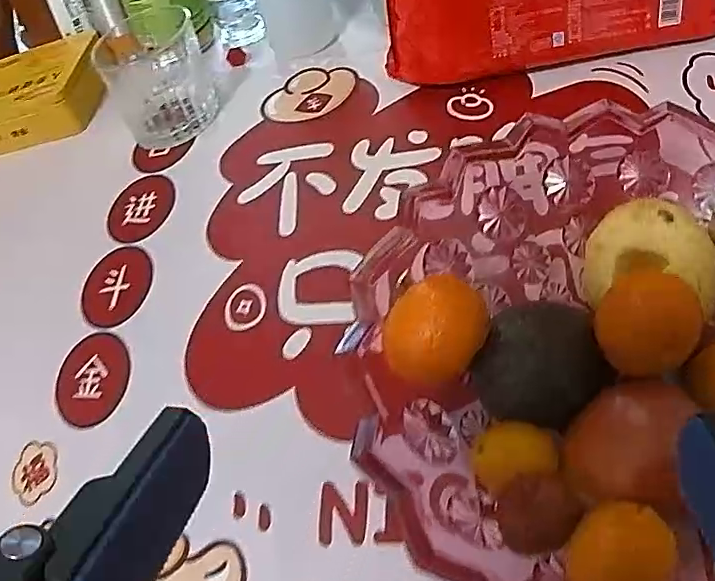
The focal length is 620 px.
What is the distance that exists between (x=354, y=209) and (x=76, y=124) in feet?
0.943

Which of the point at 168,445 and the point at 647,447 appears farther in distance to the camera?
the point at 647,447

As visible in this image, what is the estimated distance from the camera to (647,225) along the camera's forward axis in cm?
25.7

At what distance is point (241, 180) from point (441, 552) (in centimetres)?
30.0

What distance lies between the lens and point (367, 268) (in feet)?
0.886

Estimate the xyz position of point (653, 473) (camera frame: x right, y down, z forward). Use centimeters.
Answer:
(10.9, 7.1, 20.4)

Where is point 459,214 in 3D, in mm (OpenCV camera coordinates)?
(50, -37, 298)

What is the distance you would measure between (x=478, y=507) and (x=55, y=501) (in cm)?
23.7

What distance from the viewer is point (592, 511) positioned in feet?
0.651

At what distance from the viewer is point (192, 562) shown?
278mm

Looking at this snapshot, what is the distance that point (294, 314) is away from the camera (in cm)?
35.0

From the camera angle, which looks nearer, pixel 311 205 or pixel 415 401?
pixel 415 401

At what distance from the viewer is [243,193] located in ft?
1.357

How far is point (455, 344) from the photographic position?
232 mm

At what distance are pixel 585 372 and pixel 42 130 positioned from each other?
19.33 inches

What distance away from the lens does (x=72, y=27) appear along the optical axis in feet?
1.808

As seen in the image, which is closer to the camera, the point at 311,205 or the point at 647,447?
the point at 647,447
